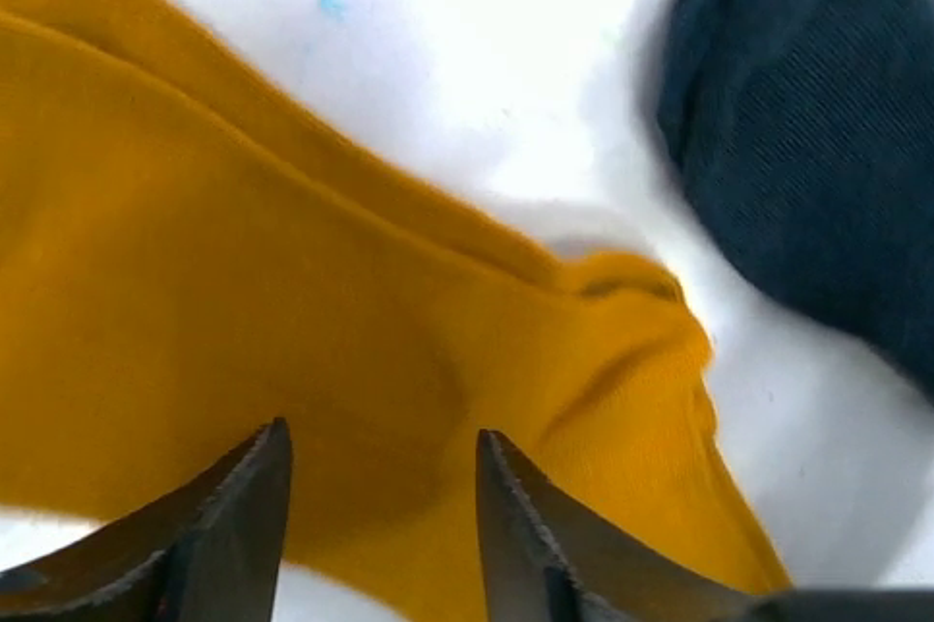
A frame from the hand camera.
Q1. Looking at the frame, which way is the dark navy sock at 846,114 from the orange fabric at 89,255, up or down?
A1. up

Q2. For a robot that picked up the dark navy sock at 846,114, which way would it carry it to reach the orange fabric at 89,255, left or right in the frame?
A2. left

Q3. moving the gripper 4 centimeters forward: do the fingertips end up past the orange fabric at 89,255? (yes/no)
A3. Yes

